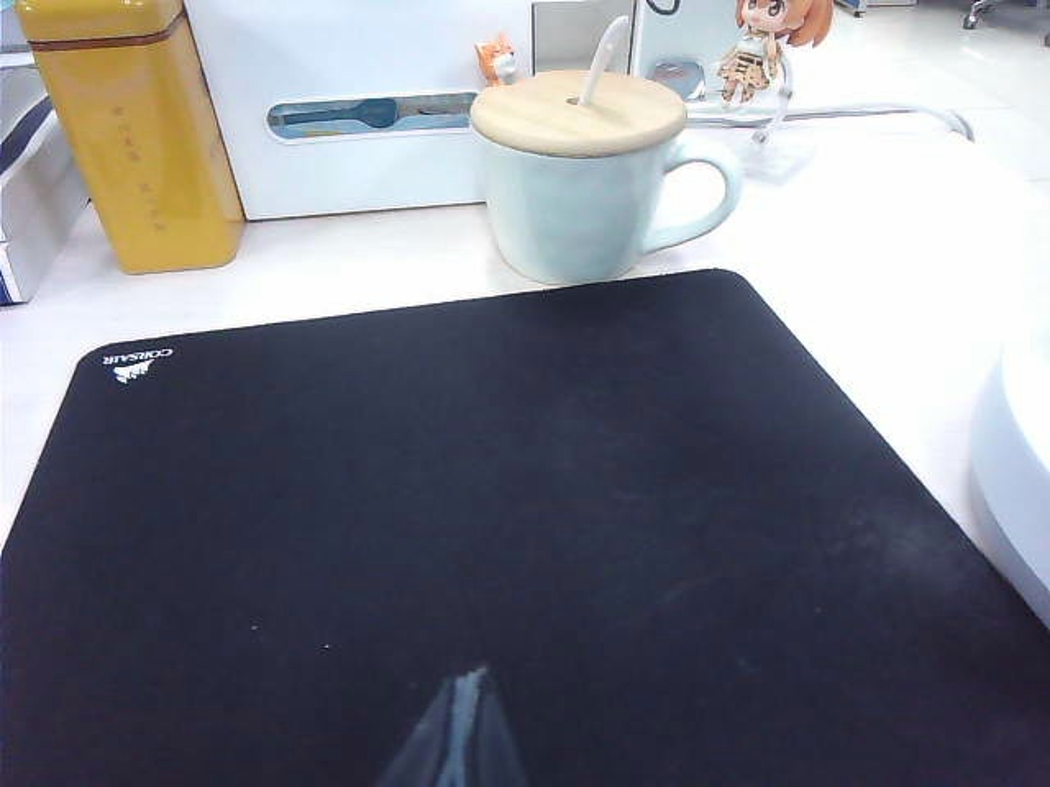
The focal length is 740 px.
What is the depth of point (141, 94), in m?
0.34
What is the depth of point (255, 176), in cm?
42.3
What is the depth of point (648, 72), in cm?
58.6
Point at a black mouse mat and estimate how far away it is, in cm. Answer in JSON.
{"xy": [442, 494], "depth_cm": 27.1}
